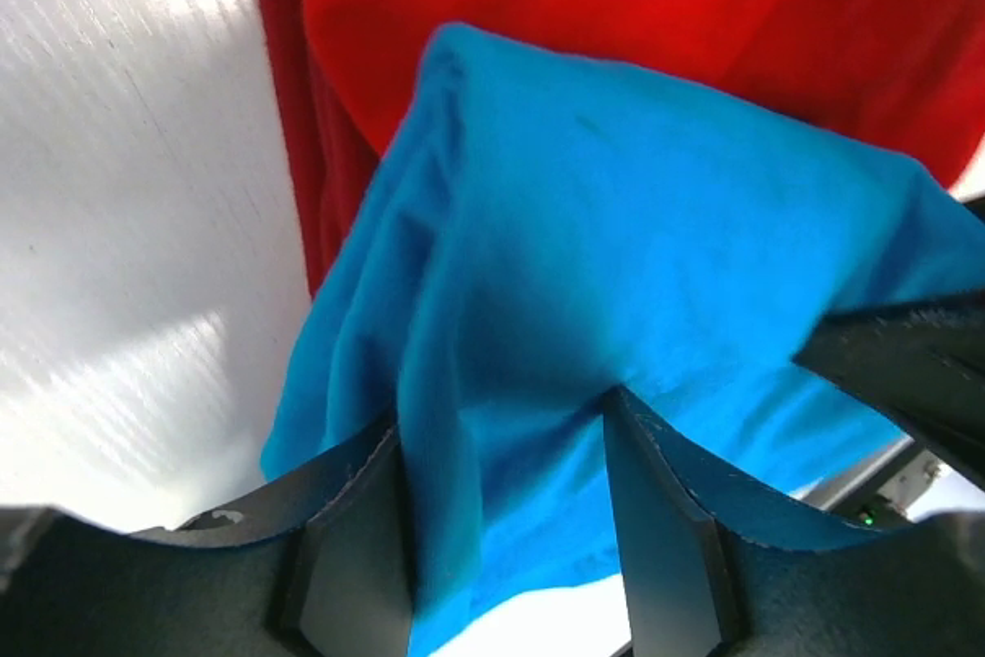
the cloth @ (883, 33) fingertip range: 14 cm.
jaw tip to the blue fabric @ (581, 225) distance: 5 cm.
